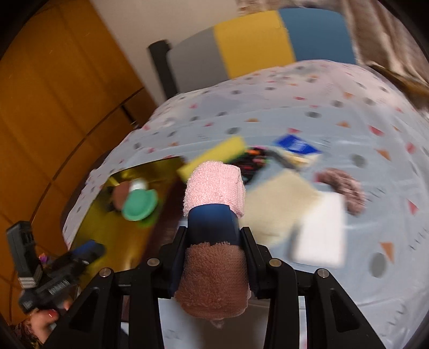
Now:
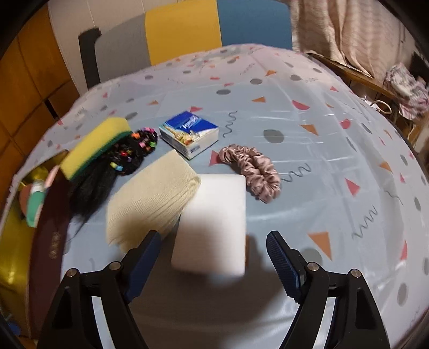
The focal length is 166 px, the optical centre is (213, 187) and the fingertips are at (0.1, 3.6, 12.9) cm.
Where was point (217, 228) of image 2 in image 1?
[328, 232]
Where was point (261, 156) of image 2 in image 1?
[353, 179]
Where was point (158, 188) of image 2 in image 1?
[284, 199]
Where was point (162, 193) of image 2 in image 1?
[288, 204]
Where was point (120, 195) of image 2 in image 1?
[248, 202]
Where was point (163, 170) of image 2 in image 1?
[286, 186]
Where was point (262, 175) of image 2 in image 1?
[354, 195]
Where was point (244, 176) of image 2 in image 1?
[343, 194]
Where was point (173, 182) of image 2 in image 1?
[297, 196]
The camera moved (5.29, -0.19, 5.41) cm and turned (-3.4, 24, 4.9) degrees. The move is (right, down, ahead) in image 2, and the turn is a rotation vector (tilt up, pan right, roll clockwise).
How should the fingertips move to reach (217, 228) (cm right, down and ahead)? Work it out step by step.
Match in image 1: (328, 232)
Lens distortion: too large to triangulate
Depth by eye ≈ 13.1 cm
Right of the camera = (x - centre x) * depth / focal length = (217 - 213) * 13.1 / 166 = 0.3 cm
Down from the camera = (y - centre y) * depth / focal length = (228 - 187) * 13.1 / 166 = 3.2 cm
From the fingertips = (right, down, depth) - fingertips = (0.3, 3.2, 13.1) - (0.1, 3.6, 12.9) = (0.2, -0.4, 0.2) cm
Between the fingers? yes
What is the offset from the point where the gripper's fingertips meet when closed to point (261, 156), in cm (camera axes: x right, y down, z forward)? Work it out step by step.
Match in image 1: (353, 179)
Lens distortion: too large to triangulate
Depth by eye ≈ 17.3 cm
Right of the camera ≈ 5.3 cm
Down from the camera ≈ -3.4 cm
From the fingertips = (right, down, depth) - fingertips = (5.3, -3.4, 17.3) - (0.1, 3.6, 12.9) = (5.2, -7.0, 4.4) cm
Between the fingers? no
